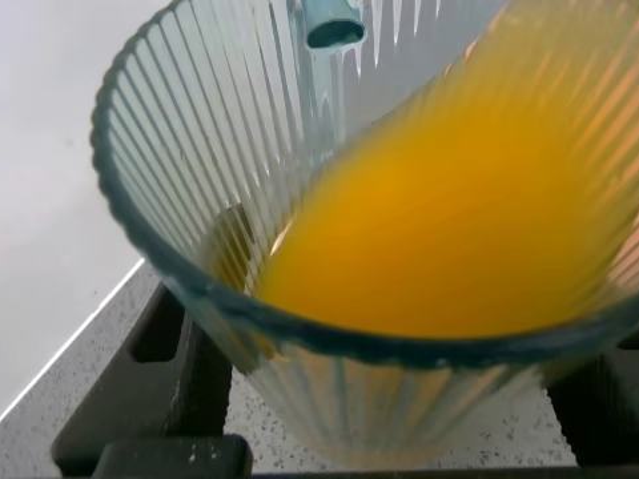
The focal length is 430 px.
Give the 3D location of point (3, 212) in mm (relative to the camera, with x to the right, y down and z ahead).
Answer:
(-238, -21, 334)

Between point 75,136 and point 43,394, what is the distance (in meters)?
0.242

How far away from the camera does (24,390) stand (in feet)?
1.379

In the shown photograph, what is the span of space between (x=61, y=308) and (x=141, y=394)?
391 millimetres

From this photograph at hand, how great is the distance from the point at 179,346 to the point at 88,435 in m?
0.020

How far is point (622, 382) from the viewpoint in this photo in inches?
2.62

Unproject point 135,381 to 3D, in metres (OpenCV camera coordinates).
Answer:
(-0.030, 0.023, 0.072)

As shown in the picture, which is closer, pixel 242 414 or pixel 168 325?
pixel 168 325

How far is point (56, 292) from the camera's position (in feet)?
1.278

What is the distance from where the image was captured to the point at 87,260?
1.288 ft

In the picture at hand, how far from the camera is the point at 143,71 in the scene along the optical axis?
0.260ft

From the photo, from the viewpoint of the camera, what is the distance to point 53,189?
1.141ft

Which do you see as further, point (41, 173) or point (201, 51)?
point (41, 173)

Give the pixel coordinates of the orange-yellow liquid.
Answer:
(458,228)

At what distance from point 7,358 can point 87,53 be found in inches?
10.86

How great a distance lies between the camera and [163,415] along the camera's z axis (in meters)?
0.068

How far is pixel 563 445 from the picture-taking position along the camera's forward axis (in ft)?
0.646

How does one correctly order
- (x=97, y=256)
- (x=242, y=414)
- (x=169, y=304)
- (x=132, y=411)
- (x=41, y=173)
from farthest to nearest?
(x=97, y=256) → (x=41, y=173) → (x=242, y=414) → (x=169, y=304) → (x=132, y=411)
